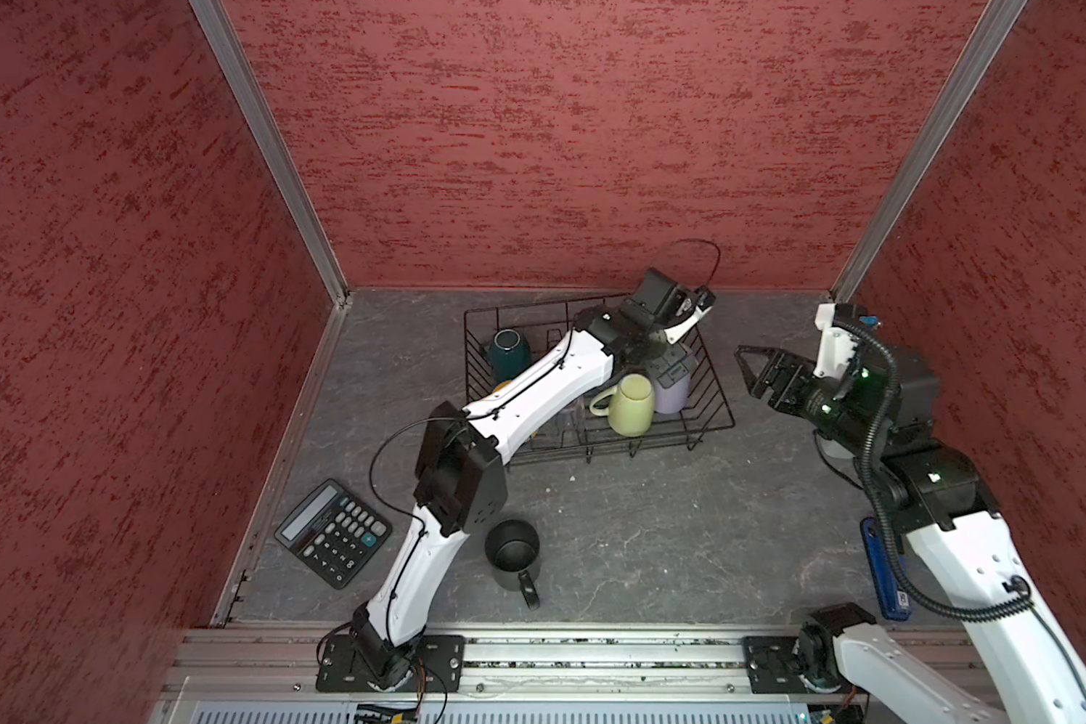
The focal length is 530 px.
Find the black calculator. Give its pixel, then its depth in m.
(336, 533), 0.853 m
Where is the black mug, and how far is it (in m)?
(512, 546), 0.852 m
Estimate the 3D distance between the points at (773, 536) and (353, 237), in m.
1.027
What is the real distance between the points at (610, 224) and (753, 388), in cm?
59.8
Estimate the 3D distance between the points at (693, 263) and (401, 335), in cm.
67.9
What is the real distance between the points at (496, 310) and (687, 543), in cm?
55.3
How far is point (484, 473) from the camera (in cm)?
51.6
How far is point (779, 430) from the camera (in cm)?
101.9
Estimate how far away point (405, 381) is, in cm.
107.3
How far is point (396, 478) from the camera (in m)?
0.938
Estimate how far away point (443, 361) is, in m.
1.110
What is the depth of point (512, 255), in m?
1.190
